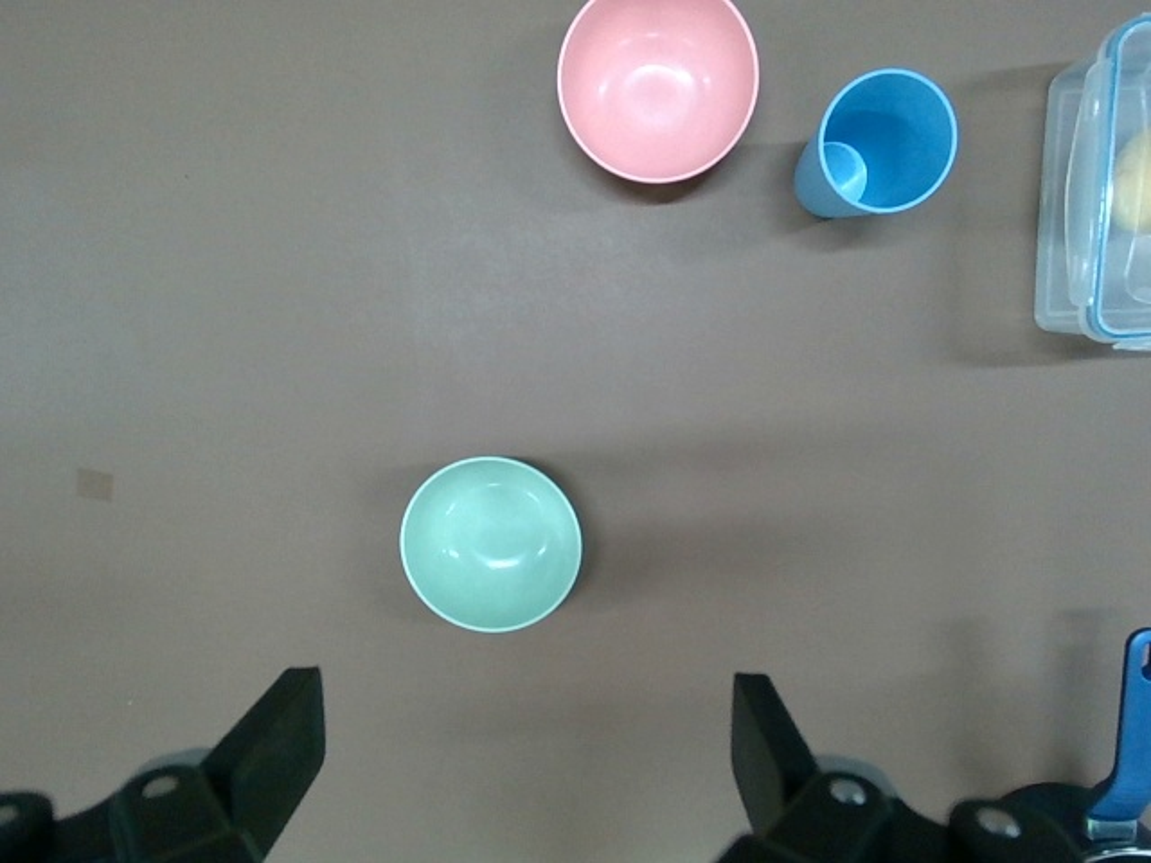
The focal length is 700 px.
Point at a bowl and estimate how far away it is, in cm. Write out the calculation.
Location: (657, 72)
Endpoints: (558, 91), (756, 91)
Apparent size = 756 - 558 = 198 px
Actual size ≈ 13.4 cm
Distance = focal length · actual size / apparent size = 700 · 13.4 / 198 = 47.4 cm
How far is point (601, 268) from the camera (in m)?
0.54
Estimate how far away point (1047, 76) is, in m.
0.51
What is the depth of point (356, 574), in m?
0.58
